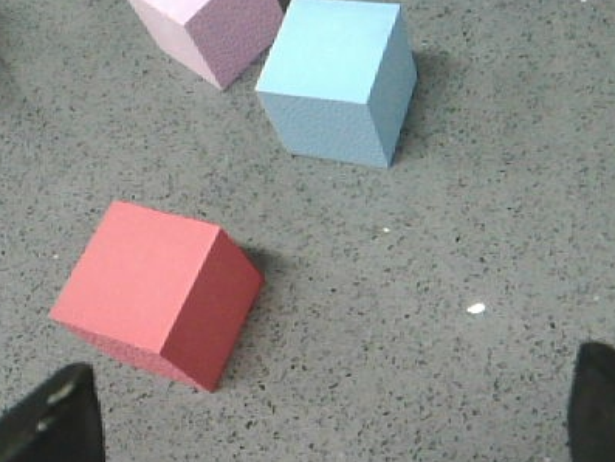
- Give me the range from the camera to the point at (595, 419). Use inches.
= 4.2
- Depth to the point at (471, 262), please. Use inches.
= 14.4
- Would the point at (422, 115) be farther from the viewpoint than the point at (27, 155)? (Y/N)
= N
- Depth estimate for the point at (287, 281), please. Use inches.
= 15.3
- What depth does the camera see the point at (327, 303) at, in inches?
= 14.8
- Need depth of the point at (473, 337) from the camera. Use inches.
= 13.7
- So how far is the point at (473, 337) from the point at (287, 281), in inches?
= 3.8
